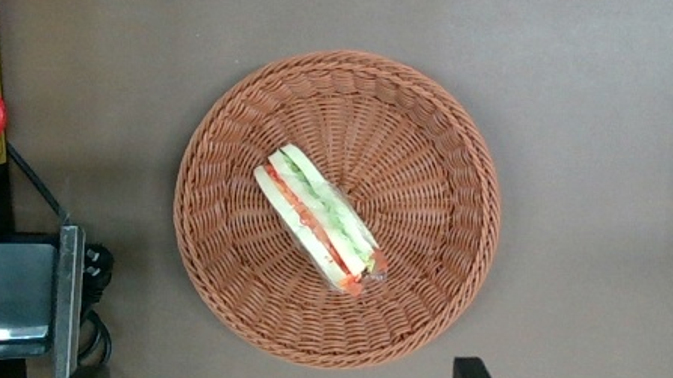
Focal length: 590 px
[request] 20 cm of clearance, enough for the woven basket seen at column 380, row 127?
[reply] no
